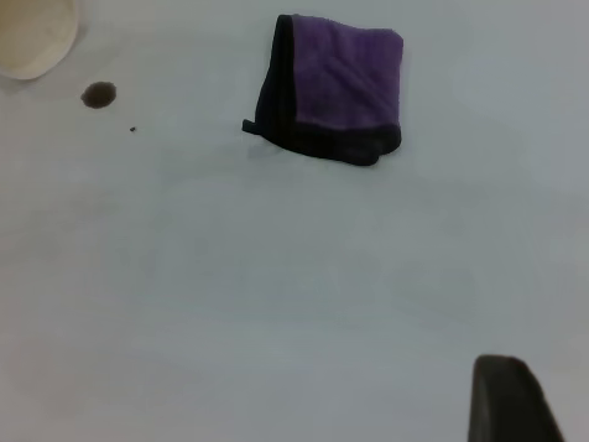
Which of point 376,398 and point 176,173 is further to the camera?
point 176,173

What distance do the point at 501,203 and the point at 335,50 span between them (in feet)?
0.59

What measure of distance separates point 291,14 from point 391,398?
33.6 centimetres

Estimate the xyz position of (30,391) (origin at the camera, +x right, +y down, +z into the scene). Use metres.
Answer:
(-0.165, 0.107, 0.480)

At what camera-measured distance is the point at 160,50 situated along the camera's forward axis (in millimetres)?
619

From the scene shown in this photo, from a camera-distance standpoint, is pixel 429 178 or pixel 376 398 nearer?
pixel 376 398

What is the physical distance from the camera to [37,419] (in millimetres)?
472

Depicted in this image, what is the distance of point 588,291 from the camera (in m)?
0.51

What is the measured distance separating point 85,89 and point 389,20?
256mm

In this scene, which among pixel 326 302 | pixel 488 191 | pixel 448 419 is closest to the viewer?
pixel 448 419

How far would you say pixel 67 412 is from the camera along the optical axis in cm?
47.3

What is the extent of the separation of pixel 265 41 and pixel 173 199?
0.546ft

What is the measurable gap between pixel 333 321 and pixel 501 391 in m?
0.39

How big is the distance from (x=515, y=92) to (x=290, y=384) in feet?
0.97

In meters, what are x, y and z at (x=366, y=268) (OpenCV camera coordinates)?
(0.050, 0.033, 0.520)

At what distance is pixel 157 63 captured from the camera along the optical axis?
0.61 metres

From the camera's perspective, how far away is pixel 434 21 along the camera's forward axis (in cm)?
63.3

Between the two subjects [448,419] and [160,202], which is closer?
[448,419]

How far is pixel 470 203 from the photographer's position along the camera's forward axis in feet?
1.79

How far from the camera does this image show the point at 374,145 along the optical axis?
0.56m

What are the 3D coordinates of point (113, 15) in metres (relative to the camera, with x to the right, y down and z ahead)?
(-0.153, -0.174, 0.638)

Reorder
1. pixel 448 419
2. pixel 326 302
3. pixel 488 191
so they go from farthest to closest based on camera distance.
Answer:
pixel 488 191
pixel 326 302
pixel 448 419

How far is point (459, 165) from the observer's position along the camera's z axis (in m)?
0.56
